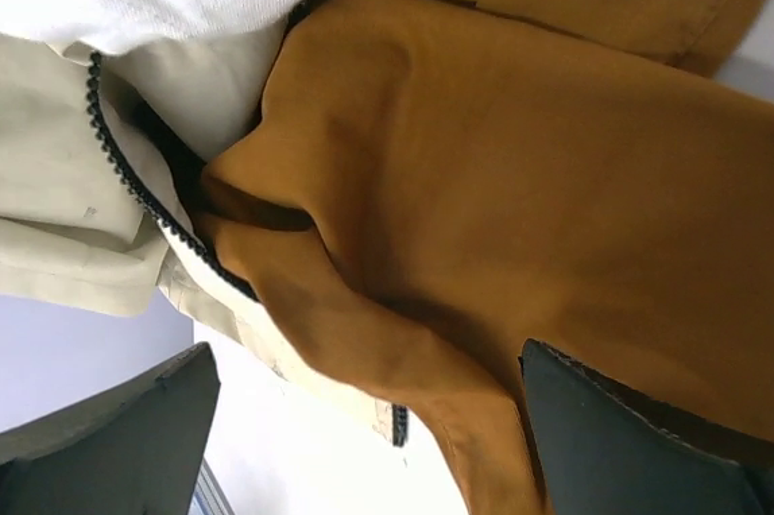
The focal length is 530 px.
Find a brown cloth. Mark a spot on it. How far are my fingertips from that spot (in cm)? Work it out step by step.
Where the fingertips would meet: at (371, 351), depth ≈ 14.9 cm
Brown cloth: at (460, 184), depth ≈ 16.5 cm
Ahead = object depth - fingertip depth = 16.5 - 14.9 = 1.6 cm
Right of the fingertips ≈ 2.8 cm
Down from the fingertips ≈ -5.0 cm
Distance = √(ahead² + right² + down²) = √(1.6² + 2.8² + (-5.0)²) = 5.9 cm
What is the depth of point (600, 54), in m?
0.12
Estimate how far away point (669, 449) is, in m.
0.07
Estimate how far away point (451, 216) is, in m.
0.17
